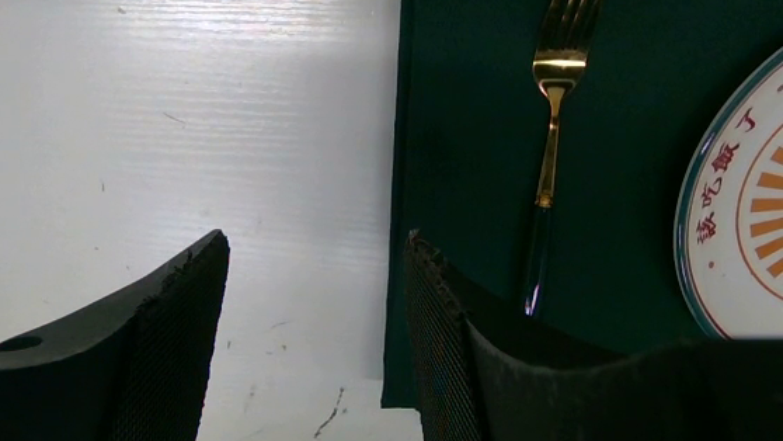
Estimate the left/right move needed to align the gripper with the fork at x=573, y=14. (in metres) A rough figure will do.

right 0.11

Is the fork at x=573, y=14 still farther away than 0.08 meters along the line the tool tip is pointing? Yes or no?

yes

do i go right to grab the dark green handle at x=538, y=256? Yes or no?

yes

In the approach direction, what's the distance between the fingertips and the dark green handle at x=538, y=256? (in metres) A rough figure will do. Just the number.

0.07

